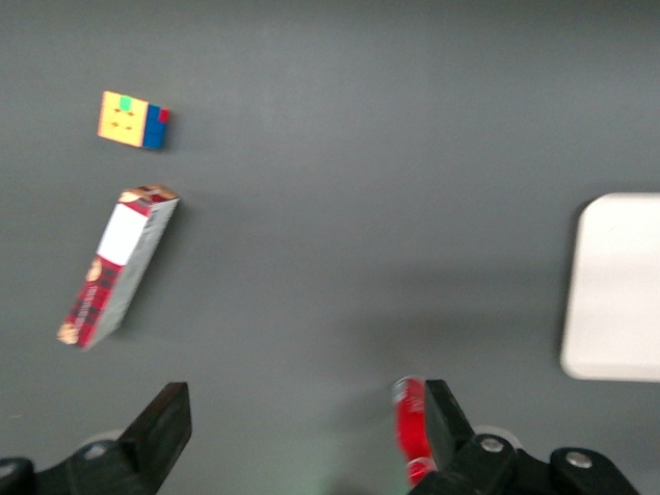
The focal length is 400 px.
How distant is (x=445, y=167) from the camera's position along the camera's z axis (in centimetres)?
54.4

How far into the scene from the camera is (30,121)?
22.56 inches

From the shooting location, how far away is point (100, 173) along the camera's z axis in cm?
58.2

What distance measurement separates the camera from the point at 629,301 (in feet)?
1.84

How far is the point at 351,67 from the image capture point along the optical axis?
0.53 m

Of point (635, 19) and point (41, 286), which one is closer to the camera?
point (635, 19)

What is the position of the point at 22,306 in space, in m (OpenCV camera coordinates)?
(-0.484, 0.092, 0.634)

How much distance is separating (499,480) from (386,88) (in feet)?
1.68

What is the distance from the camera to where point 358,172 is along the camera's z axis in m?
0.55

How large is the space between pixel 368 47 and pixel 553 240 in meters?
0.36

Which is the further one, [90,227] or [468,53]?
[90,227]

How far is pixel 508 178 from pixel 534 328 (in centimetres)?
22.1

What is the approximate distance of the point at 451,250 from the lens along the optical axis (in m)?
0.57

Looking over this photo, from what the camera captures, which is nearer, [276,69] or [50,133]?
[276,69]

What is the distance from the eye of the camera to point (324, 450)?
25.44 inches

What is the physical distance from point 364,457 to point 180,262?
42.3 centimetres

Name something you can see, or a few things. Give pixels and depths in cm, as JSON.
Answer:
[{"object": "colour cube", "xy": [133, 119], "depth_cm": 50.6}, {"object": "pale cream-pink tray", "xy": [621, 289], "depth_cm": 55.7}, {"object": "red cookie box", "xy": [117, 265], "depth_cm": 52.0}, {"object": "red bottle", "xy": [413, 434], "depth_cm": 47.9}]

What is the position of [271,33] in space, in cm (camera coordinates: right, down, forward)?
(-7.6, -27.8, 52.6)
